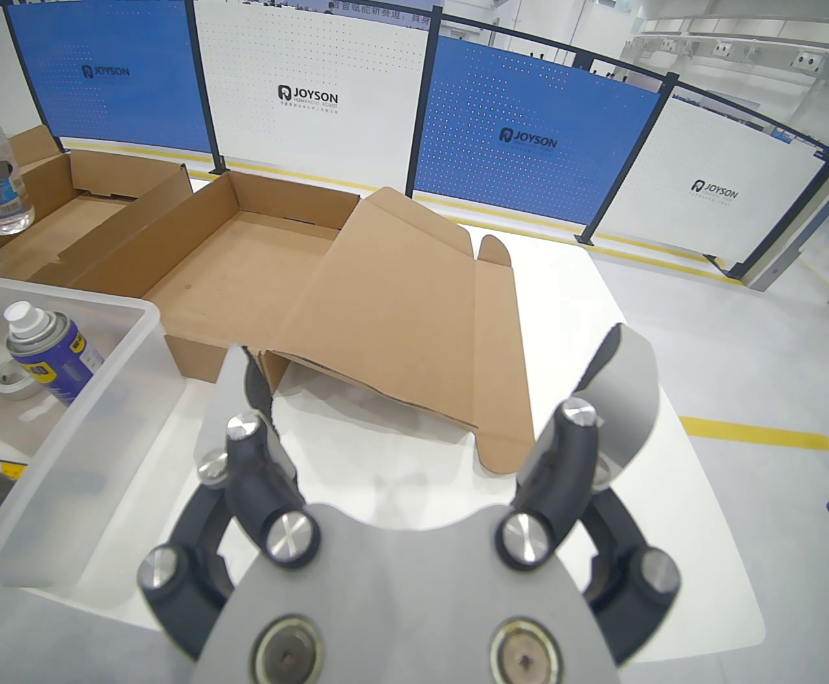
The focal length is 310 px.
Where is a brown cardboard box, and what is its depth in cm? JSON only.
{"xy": [390, 305], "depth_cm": 34.5}
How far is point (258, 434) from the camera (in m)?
0.080
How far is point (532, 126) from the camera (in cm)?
197.5
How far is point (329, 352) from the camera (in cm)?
27.3
